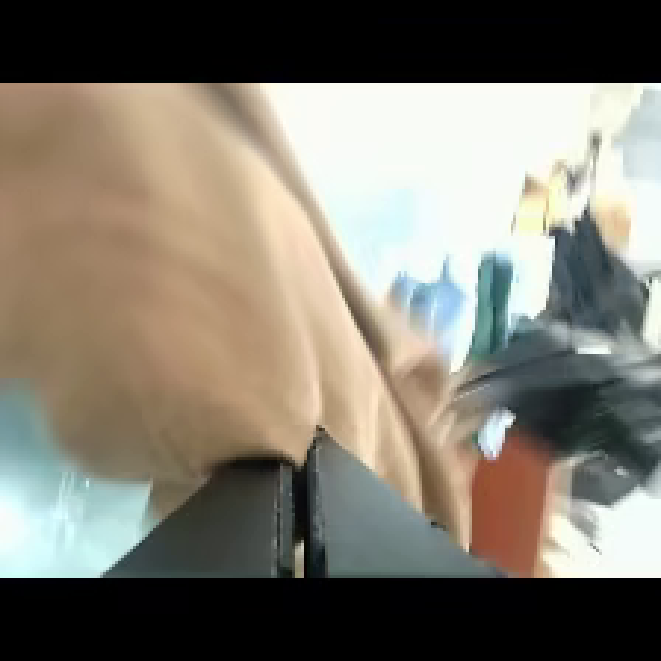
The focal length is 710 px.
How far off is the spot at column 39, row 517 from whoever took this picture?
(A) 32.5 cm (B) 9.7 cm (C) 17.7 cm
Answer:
(A)
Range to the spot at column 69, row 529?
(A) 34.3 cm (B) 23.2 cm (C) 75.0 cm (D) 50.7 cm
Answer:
(A)
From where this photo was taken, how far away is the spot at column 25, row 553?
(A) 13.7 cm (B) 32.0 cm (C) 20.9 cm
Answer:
(B)
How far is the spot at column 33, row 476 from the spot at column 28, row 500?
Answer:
1.1 cm
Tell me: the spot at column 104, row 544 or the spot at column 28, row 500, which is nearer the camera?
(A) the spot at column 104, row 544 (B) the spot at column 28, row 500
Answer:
(B)
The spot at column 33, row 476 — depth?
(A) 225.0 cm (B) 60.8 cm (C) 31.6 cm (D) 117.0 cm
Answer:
(C)
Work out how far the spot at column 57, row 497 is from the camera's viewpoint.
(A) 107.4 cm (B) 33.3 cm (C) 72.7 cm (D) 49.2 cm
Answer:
(B)
